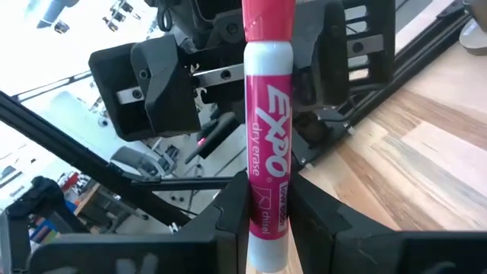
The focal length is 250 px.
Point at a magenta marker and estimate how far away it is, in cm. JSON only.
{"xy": [268, 14], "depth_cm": 7.4}
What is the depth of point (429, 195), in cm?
29.9
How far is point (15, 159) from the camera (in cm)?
331.4
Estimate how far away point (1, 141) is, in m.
3.296
